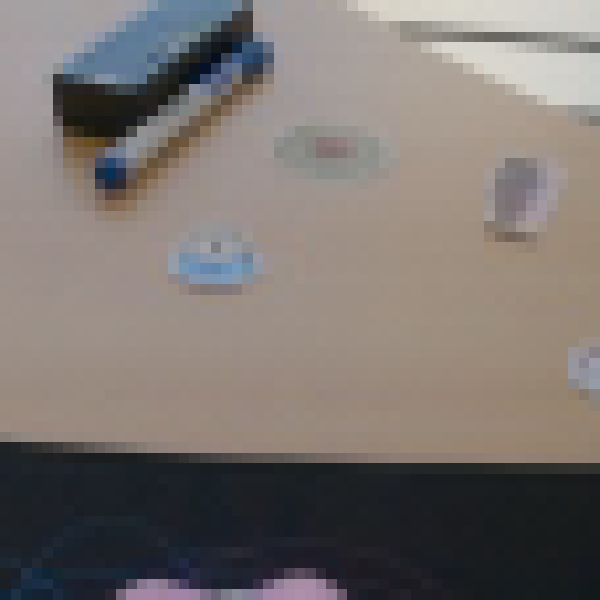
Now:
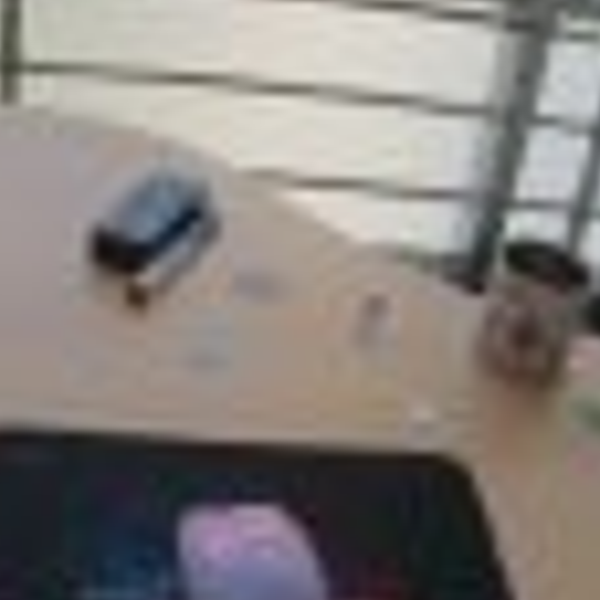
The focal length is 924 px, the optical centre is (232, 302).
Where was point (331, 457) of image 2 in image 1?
[433, 480]
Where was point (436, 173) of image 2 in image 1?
[594, 21]
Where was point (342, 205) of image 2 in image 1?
[486, 57]
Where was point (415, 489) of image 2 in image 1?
[597, 546]
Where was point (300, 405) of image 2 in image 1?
[378, 369]
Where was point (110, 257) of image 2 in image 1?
[79, 119]
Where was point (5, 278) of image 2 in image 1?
out of view
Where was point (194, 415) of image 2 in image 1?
[175, 397]
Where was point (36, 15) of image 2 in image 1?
out of view
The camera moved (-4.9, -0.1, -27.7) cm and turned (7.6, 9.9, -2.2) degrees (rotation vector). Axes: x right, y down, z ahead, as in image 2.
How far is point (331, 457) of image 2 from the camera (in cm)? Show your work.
Same point in image 1: (433, 480)
Lens distortion: small
Corrected for the turn = (433, 480) rotated by (-7.6, -9.9, 2.2) degrees = (265, 611)
Disparity in y = 611 - 457 = 154 px
Pixels from centre = 611 - 302 = 309 px
Depth = (focal length × move down - pixels from centre × move ahead) / disparity = (924 × (-0.1) - 309 × (-27.7)) / 154 = (-92.4 - (-8559.3)) / 154 = 8466.9 / 154 = 55.0 cm
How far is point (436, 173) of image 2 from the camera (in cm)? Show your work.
Same point in image 1: (594, 21)
Lens distortion: too large to triangulate
Depth ≈ 208.1 cm
